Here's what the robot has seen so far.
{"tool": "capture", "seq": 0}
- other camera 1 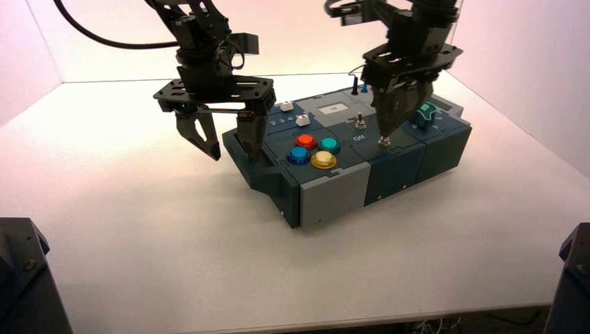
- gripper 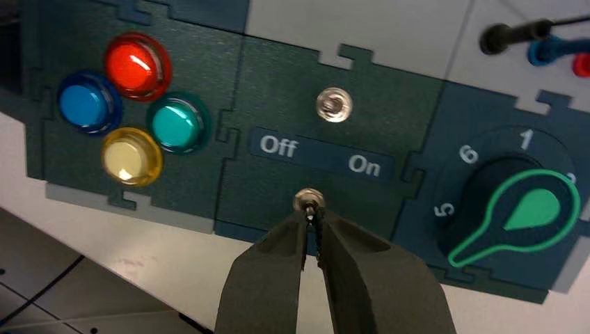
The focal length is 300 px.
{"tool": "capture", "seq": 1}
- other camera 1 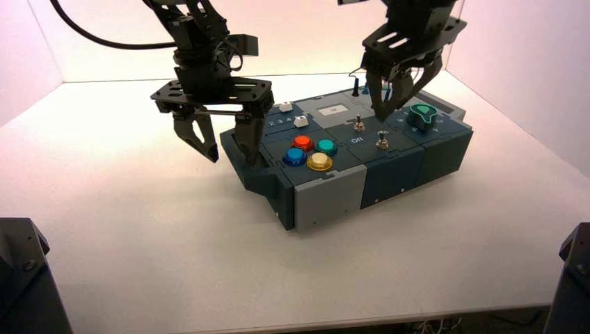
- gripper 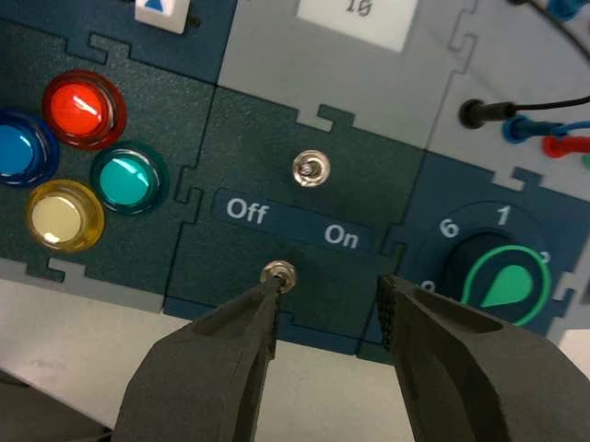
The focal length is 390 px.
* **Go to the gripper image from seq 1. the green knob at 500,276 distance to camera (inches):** 6.8
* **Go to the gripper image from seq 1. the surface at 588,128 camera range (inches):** 7.1
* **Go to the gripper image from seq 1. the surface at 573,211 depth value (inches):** 7.5
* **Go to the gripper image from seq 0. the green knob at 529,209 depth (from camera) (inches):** 5.3
